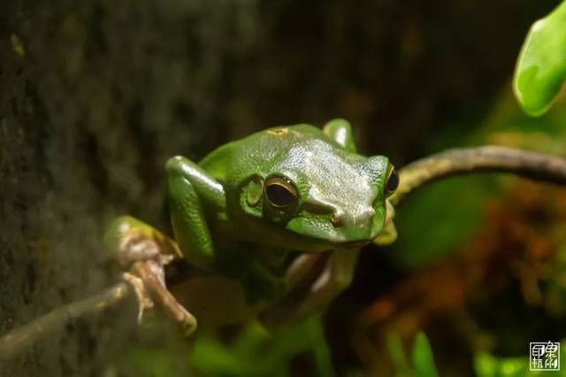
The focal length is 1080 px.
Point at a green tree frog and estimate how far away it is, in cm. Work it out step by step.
Position in the image: (263, 226)
Edge pixels: (128, 279), (396, 173)
Apparent size = √((396 − 128)² + (279 − 173)²) = 288 px
Real size ≈ 5.3 cm
Distance = focal length × real size / apparent size = 1080 × 5.3 / 288 = 19.9 cm
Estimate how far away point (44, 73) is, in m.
0.191
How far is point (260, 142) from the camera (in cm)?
19.8
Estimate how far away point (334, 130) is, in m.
0.217
